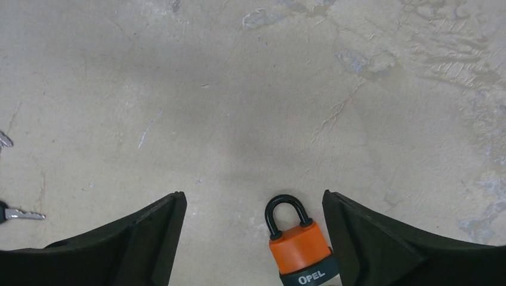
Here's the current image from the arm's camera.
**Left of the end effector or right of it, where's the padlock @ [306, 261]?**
right

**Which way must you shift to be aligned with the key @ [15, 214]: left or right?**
left

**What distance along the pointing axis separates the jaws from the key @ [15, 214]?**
0.026 meters

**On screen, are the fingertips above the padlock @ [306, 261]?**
yes

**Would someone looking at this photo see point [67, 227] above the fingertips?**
no

